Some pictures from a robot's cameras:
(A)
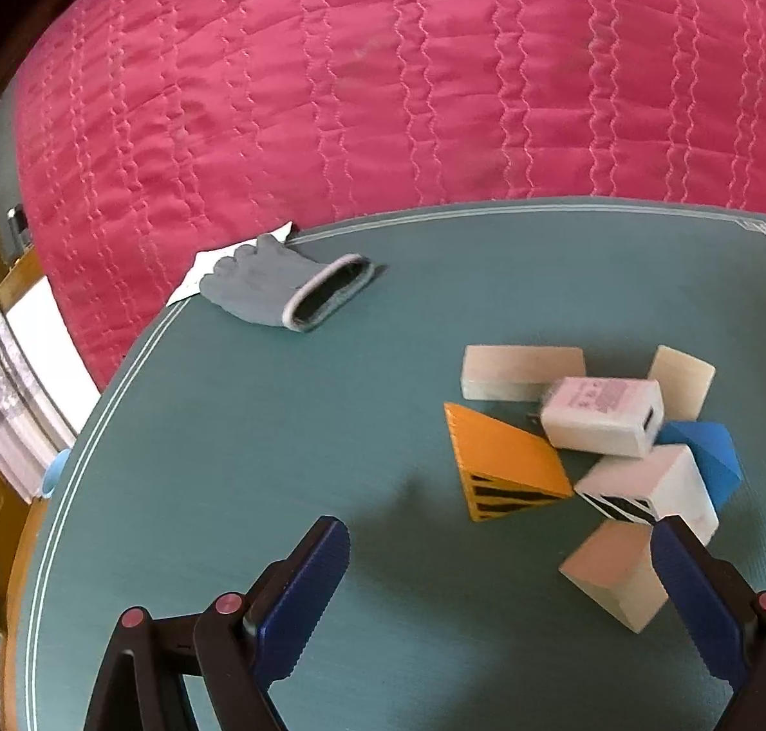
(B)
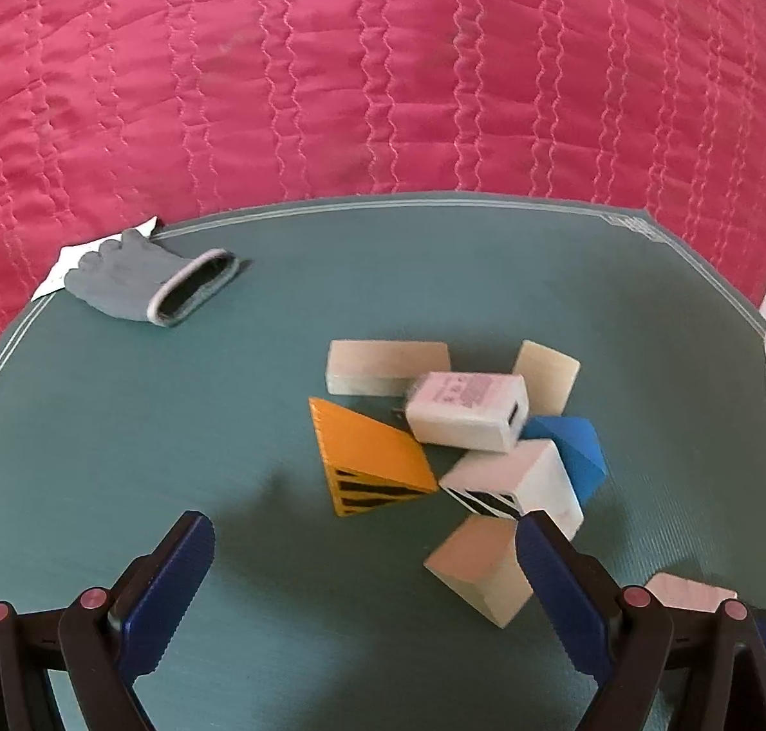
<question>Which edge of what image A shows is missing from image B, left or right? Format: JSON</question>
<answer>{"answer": "left"}</answer>
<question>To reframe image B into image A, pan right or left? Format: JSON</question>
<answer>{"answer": "left"}</answer>
